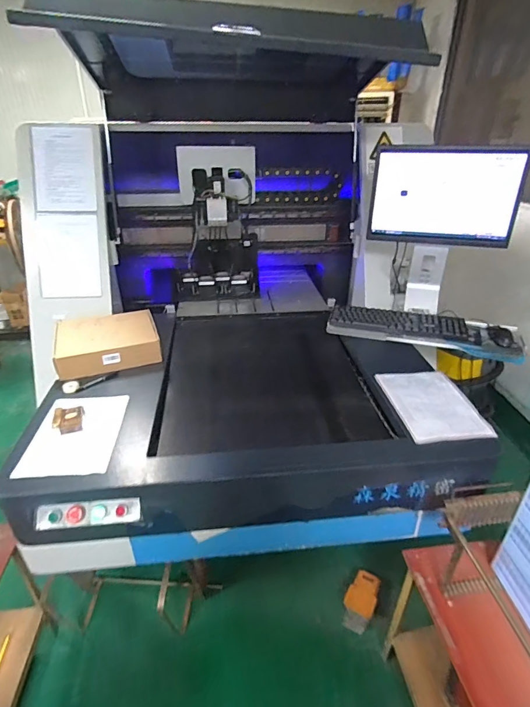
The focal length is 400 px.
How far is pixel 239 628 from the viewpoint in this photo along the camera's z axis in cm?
145.3

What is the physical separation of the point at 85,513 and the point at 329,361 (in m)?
0.879

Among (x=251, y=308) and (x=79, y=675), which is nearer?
(x=79, y=675)

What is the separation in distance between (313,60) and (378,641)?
2.042m

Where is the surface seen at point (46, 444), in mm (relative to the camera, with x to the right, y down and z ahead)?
(-552, 229, 1006)

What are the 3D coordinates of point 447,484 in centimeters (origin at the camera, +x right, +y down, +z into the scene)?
(46.4, 33.4, 101.4)

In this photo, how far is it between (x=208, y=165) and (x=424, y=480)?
4.914 ft

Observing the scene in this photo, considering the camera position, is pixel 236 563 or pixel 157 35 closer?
pixel 157 35

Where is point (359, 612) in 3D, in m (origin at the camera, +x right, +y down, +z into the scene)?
(0.327, 0.895, 1.374)

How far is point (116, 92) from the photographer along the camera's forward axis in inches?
55.80

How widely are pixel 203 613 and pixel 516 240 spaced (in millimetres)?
2263

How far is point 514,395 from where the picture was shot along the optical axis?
2161 mm

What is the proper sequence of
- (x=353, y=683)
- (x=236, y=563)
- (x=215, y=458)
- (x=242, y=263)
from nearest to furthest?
(x=215, y=458) → (x=353, y=683) → (x=236, y=563) → (x=242, y=263)

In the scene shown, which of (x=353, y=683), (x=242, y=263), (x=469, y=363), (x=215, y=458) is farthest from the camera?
(x=469, y=363)

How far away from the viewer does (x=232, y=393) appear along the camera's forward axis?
1.332 m

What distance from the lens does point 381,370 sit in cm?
138.1

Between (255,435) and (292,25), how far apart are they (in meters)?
1.207

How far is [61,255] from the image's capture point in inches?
59.84

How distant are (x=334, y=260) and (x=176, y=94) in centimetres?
102.3

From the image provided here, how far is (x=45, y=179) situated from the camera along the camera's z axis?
1462 mm

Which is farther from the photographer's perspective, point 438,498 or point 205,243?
point 205,243

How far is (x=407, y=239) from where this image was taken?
1377 mm

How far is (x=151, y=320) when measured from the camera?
1402mm
